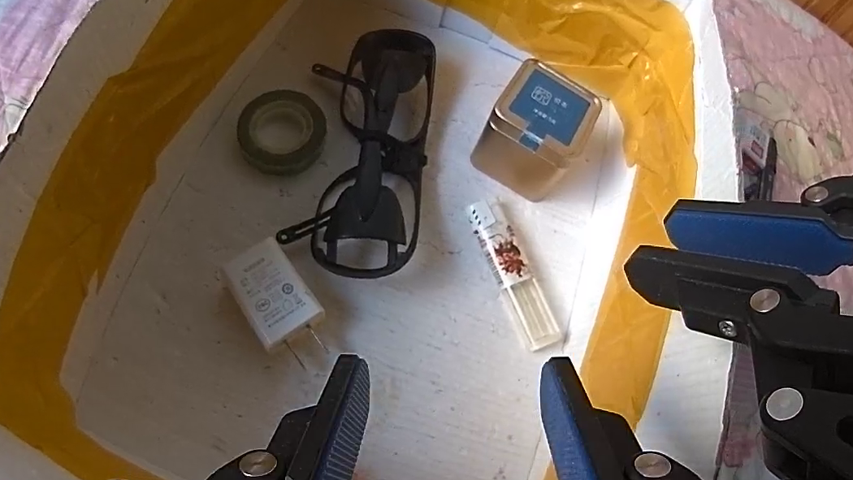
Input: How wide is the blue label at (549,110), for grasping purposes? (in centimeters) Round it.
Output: Something like 3 cm.
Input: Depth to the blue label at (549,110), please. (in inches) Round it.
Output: Estimated at 9 in.
